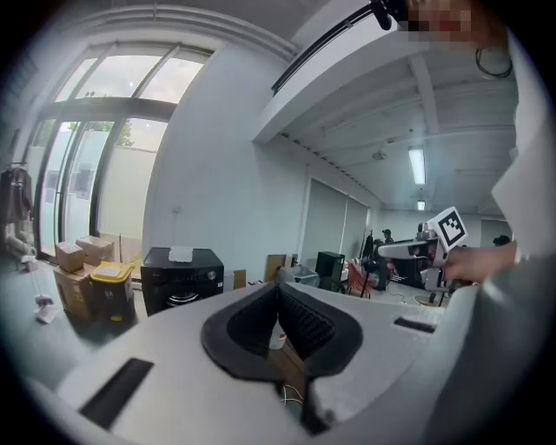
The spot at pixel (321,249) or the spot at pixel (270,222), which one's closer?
That's the spot at pixel (270,222).
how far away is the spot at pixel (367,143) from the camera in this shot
The depth is 1.70m.
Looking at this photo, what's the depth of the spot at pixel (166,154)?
Around 1.23m.
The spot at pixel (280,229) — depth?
Roughly 2.20m.
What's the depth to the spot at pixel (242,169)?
The spot at pixel (242,169) sits about 1.79m away.
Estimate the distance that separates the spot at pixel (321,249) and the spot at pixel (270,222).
The distance is about 1.68m.
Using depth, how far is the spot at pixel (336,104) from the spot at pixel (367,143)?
Around 0.91m, point to point.
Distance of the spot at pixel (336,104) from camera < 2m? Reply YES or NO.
YES
